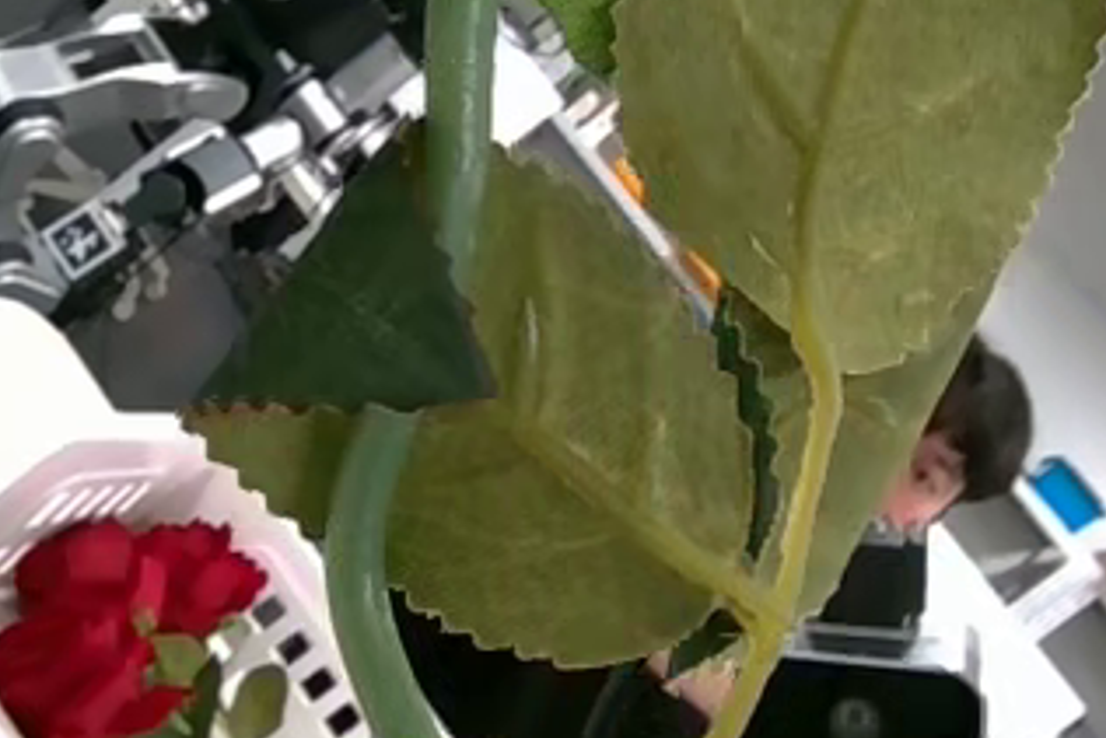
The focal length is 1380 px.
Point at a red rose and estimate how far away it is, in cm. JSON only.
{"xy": [204, 578], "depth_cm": 71.2}
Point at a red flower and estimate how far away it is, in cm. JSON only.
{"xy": [64, 687], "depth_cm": 57.3}
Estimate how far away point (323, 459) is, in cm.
10.7
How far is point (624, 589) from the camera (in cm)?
11.3
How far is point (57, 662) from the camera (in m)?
0.576
